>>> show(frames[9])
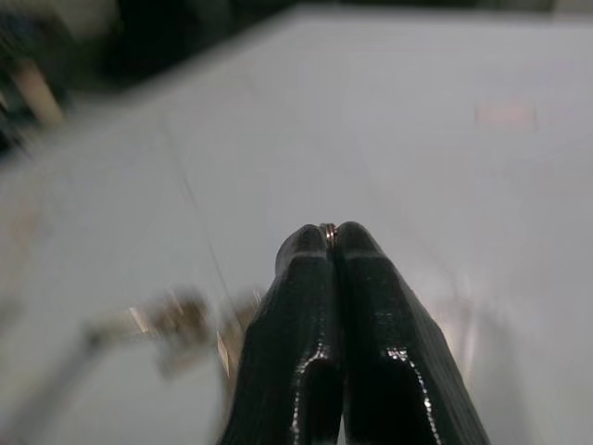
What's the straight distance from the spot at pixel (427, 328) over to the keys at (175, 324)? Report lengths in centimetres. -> around 12.7 cm
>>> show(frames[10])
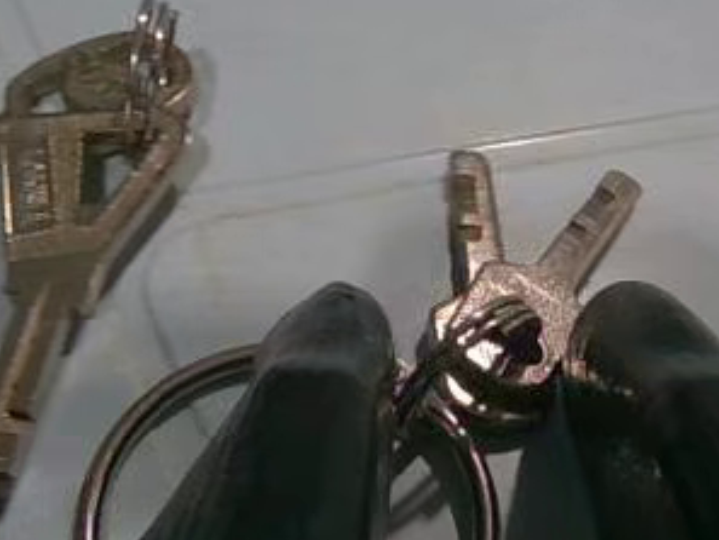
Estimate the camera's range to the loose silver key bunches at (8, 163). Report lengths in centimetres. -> around 11.0 cm
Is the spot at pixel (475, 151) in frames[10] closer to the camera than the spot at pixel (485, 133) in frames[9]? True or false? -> true
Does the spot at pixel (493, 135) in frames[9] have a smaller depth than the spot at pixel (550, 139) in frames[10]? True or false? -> false
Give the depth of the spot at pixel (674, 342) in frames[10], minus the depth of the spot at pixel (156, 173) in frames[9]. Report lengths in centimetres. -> -18.3 cm
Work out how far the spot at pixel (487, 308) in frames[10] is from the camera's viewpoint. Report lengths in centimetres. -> around 11.5 cm
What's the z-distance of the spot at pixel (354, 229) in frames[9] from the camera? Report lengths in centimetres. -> around 9.5 cm
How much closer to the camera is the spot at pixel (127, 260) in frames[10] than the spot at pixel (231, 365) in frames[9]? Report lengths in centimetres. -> 3.4 cm
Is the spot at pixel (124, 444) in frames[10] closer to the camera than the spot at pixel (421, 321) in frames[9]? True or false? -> false
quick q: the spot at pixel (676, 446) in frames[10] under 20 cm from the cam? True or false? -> true
